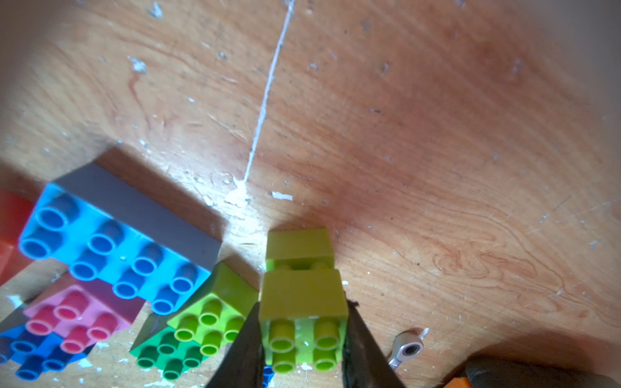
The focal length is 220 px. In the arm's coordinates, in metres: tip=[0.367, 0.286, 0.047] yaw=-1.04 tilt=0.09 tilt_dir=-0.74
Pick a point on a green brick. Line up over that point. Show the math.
Green brick: at (302, 310)
Going straight down, the gripper lands at: (306, 314)
Gap right in the image ~ -0.002 m
Gap up in the image ~ 0.015 m
Image right, in the arm's axes = (cos(yaw), sin(yaw)) = (cos(-1.04), sin(-1.04)) = (0.506, -0.862)
Image up, in the arm's axes = (-sin(yaw), cos(yaw)) = (0.862, 0.506)
Move = gap right * image right + gap up * image up = -0.002 * (0.506, -0.862) + 0.015 * (0.862, 0.506) = (0.012, 0.009) m
New position = tip + move = (0.367, 0.286) + (0.012, 0.009) = (0.379, 0.295) m
Length of the move = sqrt(0.012**2 + 0.009**2) = 0.015 m
Lined up before the move (within 0.02 m)? 0.015 < 0.02, so yes
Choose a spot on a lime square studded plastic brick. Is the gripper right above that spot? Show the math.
Lime square studded plastic brick: at (296, 248)
Going straight down, the gripper lands at: (306, 314)
Gap right in the image ~ -0.003 m
Gap up in the image ~ 0.019 m
Image right, in the arm's axes = (cos(yaw), sin(yaw)) = (cos(-1.04), sin(-1.04)) = (0.506, -0.862)
Image up, in the arm's axes = (-sin(yaw), cos(yaw)) = (0.862, 0.506)
Move = gap right * image right + gap up * image up = -0.003 * (0.506, -0.862) + 0.019 * (0.862, 0.506) = (0.015, 0.012) m
New position = tip + move = (0.367, 0.286) + (0.015, 0.012) = (0.382, 0.298) m
Length of the move = sqrt(0.015**2 + 0.012**2) = 0.019 m
Lined up (within 0.02 m)? 0.019 < 0.02, so yes
